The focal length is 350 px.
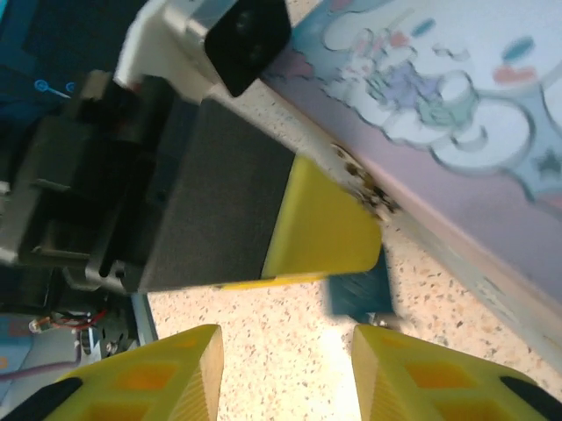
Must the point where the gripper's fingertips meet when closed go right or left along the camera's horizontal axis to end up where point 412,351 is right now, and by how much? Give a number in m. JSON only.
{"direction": "right", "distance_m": 0.027}

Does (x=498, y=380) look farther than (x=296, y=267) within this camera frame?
No

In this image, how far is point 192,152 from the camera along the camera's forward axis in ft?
0.301

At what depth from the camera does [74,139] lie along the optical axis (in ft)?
0.300

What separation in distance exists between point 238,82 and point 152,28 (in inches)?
1.54

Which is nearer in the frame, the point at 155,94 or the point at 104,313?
the point at 155,94

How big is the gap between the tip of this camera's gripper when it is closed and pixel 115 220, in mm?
62

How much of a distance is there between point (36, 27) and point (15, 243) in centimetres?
58.8

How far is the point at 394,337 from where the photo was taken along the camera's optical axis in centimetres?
8.1

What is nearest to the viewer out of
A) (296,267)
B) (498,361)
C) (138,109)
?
(296,267)

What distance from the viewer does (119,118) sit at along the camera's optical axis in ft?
0.358

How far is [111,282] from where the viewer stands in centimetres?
9.9

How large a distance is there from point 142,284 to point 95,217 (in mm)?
31

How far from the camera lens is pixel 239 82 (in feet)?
0.483

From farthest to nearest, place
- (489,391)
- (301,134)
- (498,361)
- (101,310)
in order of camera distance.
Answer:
1. (101,310)
2. (301,134)
3. (498,361)
4. (489,391)

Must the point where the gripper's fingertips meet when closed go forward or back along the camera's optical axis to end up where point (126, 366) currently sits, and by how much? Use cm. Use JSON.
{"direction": "back", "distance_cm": 2.3}

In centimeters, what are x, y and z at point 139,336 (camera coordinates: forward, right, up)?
(38.2, -16.0, -13.7)

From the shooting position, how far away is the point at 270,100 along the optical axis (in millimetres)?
326

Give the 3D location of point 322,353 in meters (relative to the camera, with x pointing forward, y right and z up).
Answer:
(0.218, 0.026, -0.089)

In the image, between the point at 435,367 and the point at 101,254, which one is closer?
the point at 435,367

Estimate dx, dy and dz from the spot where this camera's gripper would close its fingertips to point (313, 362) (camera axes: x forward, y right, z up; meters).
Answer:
(0.128, 0.019, -0.062)

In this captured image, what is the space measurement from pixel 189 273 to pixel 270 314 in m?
0.181

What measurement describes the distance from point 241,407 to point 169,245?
0.213m

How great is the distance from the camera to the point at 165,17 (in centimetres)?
13.3

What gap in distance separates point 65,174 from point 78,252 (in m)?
0.025

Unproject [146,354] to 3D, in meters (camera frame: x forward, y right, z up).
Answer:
(0.073, -0.029, -0.030)

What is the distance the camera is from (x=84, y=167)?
0.092 m
